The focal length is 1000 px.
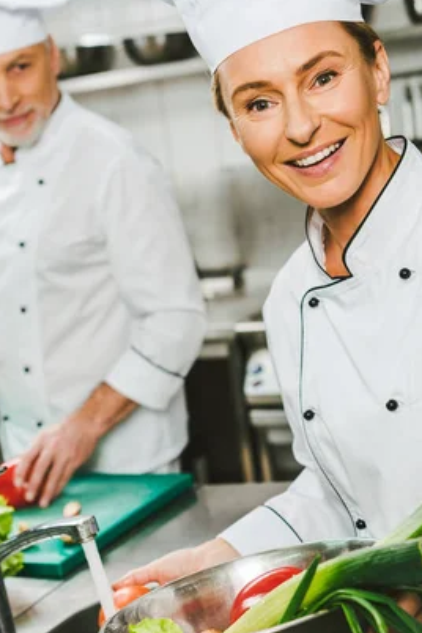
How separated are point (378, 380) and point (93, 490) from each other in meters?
0.94

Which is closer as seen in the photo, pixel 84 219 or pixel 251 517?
pixel 251 517

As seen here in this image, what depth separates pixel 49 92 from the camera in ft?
8.45

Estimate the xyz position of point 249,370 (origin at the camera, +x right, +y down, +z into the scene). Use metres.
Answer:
(0.14, 0.20, 3.72)

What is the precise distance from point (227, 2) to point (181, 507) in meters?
1.04

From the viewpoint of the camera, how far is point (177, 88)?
4.40 metres

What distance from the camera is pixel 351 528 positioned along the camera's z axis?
58.2 inches

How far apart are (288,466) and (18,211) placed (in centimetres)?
163

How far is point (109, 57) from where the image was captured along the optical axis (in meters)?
4.11

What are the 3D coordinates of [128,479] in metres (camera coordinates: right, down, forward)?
(-0.18, 0.35, 2.13)

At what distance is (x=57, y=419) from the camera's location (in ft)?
8.57

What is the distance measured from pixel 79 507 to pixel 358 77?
3.29 ft

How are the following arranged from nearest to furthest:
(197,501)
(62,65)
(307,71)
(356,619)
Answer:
(356,619) → (307,71) → (197,501) → (62,65)

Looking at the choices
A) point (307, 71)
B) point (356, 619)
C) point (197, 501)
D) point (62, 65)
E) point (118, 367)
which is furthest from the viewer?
point (62, 65)

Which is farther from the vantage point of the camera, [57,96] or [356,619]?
[57,96]

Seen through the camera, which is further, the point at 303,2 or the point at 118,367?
the point at 118,367

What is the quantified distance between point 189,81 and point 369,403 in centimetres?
325

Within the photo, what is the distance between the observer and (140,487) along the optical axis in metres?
2.05

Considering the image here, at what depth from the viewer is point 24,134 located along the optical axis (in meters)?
2.58

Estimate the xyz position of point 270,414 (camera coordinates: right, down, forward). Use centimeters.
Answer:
(22, 36, 368)

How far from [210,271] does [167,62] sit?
3.03 ft

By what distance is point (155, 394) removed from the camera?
2.39 meters

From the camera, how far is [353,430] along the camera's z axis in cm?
136
